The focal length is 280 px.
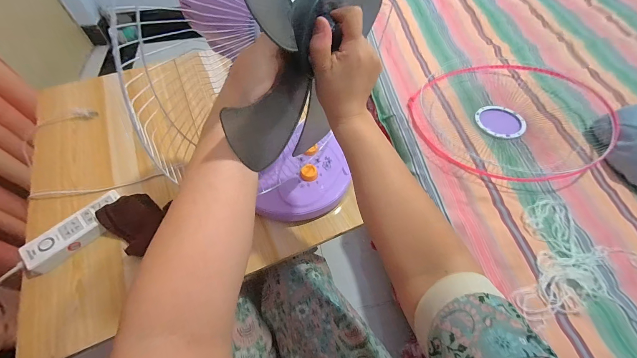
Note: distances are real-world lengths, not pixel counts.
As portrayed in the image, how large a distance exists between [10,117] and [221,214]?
3.269 ft

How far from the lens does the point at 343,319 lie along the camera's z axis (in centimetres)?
51.7

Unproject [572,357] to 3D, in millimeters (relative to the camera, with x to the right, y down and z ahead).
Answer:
(420, 295, 465)

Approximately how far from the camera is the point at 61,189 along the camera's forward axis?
1.911ft

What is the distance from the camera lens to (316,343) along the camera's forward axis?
19.47 inches

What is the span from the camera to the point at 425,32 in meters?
1.020

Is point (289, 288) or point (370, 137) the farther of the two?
point (289, 288)

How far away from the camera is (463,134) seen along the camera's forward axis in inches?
28.85

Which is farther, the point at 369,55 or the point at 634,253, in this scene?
the point at 634,253

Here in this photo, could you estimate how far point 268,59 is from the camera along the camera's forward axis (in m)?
0.270

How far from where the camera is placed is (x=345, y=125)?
0.331m

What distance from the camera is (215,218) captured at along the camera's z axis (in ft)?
0.777

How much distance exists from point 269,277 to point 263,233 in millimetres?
110

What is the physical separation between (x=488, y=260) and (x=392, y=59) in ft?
2.192

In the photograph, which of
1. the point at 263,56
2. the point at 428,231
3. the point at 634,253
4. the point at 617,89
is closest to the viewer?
the point at 263,56

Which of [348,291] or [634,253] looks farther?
[348,291]

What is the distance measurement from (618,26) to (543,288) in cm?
113.4

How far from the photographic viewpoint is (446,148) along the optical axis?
27.86 inches

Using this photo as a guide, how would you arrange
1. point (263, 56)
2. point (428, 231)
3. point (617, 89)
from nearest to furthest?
1. point (263, 56)
2. point (428, 231)
3. point (617, 89)

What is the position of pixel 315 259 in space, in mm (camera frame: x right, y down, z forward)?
(-6, 183, 641)

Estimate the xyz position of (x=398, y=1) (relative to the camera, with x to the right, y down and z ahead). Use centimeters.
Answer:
(31.7, -70.3, 111.3)

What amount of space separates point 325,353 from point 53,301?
45.7cm

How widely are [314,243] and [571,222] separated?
0.546m
